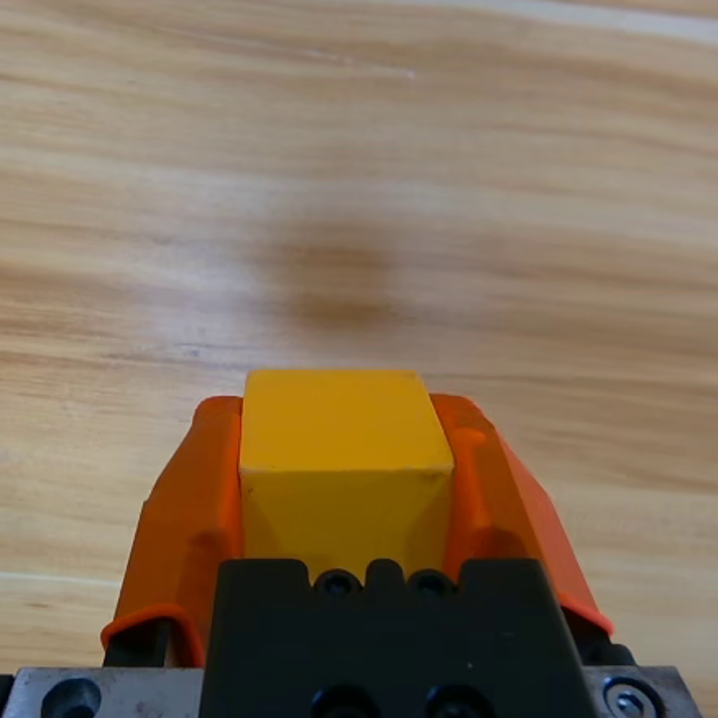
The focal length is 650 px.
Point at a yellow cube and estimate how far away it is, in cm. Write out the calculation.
Location: (345, 451)
Edges: (240, 474), (451, 474)
Apparent size = 451 - 240 = 211 px
Actual size ≈ 3.8 cm
Depth = focal length × actual size / apparent size = 650 × 3.8 / 211 = 11.7 cm
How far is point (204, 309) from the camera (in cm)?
21.9
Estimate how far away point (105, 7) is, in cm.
18.7
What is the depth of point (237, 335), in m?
0.223
